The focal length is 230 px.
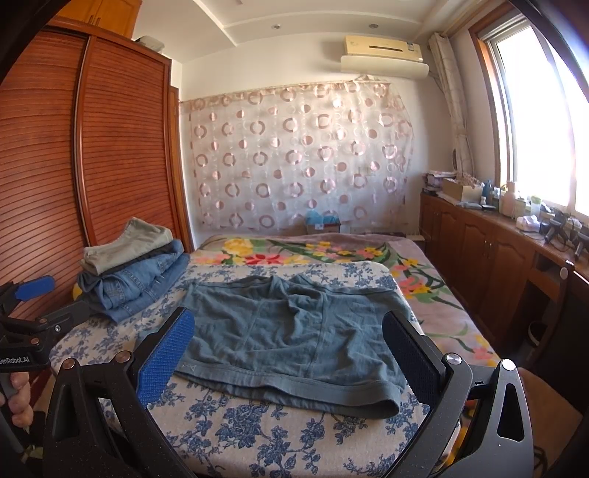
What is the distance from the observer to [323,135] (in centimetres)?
196.7

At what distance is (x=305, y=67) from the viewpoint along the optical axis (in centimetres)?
175.3

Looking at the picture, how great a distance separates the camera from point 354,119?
6.101ft

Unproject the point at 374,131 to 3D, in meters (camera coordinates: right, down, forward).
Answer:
(0.817, -1.066, 1.861)

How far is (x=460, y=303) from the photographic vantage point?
4.122 ft

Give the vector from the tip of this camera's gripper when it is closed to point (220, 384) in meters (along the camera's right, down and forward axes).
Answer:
(-0.088, 0.144, 0.111)

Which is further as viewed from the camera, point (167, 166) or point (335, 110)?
point (335, 110)

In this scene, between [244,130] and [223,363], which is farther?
[244,130]

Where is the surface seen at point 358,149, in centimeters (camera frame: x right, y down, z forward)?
(66.2, -89.7, 195.5)

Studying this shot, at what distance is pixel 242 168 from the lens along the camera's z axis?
2173mm

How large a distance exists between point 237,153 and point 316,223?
1.052 meters

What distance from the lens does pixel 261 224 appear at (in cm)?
233.6

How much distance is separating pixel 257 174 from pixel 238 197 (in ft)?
1.021

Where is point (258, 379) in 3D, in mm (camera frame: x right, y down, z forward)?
(-38, 172, 249)

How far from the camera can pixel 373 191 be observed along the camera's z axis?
2053 mm

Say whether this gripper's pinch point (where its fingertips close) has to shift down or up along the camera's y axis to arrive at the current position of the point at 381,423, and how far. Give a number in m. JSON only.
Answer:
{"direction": "down", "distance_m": 0.160}

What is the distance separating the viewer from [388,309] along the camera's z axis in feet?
1.175

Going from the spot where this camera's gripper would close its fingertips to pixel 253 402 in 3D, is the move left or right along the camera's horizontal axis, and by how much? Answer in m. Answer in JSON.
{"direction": "left", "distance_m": 0.042}

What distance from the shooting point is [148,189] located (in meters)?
1.117

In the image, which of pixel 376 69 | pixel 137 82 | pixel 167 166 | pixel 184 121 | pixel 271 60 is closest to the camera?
pixel 137 82

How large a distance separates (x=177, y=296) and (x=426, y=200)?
2191 mm

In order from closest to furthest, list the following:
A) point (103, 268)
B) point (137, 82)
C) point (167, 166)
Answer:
point (103, 268)
point (137, 82)
point (167, 166)

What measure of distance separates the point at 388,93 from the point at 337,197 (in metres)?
1.214

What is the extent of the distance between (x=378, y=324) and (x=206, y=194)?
2331 millimetres

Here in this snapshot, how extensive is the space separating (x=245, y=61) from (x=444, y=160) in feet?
7.646

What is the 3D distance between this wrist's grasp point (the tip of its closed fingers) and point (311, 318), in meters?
0.248

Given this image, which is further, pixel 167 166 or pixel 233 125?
pixel 233 125
